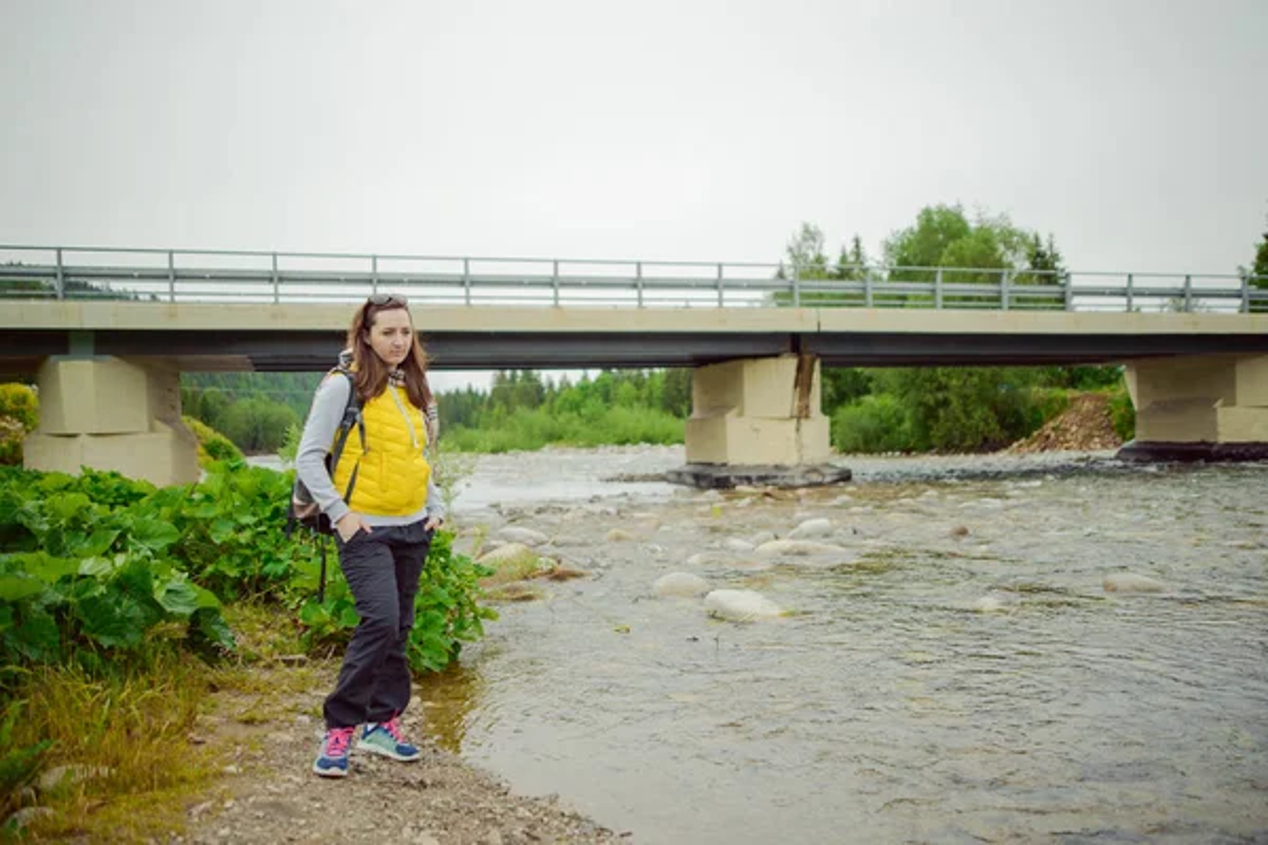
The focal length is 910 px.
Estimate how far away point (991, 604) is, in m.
6.883
